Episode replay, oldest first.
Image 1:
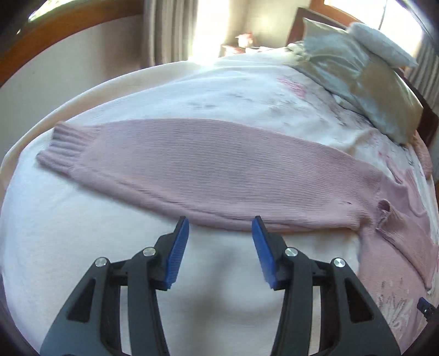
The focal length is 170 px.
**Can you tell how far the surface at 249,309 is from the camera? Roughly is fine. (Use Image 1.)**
Approx. 0.11 metres.

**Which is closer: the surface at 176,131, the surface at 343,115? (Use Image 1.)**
The surface at 176,131.

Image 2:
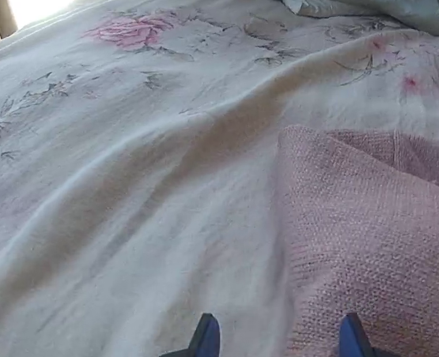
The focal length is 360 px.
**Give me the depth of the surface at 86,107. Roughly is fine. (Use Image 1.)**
Approx. 0.19 metres.

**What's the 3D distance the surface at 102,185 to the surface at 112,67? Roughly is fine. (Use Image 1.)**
Approx. 0.85 metres.

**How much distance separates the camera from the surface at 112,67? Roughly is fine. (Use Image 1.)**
Approx. 0.58 metres.

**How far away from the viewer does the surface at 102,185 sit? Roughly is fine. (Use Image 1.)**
Approx. 0.13 metres.

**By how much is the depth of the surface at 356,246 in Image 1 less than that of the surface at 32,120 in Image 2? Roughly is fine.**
0.07 metres.

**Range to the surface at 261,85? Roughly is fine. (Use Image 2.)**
Approx. 0.26 metres.

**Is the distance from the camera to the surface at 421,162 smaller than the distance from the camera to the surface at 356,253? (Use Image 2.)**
No.

